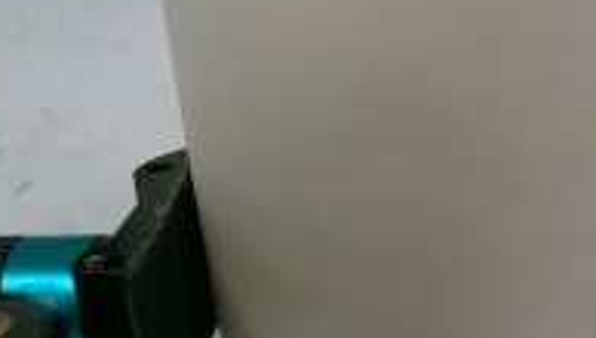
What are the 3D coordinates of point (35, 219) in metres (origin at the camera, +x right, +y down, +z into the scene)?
(-0.059, 0.012, 0.157)

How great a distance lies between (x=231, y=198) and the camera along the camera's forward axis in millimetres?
71

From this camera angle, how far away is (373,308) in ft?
0.219

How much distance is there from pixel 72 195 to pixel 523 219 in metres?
0.124

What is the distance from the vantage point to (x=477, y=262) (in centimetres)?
6.2

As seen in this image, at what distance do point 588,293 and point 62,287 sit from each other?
58 mm

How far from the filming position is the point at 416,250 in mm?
62

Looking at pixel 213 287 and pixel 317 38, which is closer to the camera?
pixel 317 38

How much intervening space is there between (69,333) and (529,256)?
52mm

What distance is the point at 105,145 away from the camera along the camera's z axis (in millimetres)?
170

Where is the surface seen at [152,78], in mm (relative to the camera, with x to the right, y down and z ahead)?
(-38, -24, 185)

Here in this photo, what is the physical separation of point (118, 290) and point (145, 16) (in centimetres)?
14.7

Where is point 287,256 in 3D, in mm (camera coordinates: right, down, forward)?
(-1, 9, 68)

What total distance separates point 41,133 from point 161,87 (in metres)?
0.032

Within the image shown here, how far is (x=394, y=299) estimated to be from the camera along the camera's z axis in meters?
0.065

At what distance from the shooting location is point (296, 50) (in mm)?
57

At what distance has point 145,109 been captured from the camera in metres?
0.177

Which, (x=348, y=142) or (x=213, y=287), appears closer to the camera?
(x=348, y=142)

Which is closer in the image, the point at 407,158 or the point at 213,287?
the point at 407,158

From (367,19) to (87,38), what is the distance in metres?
0.163

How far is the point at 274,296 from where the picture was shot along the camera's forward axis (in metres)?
0.073
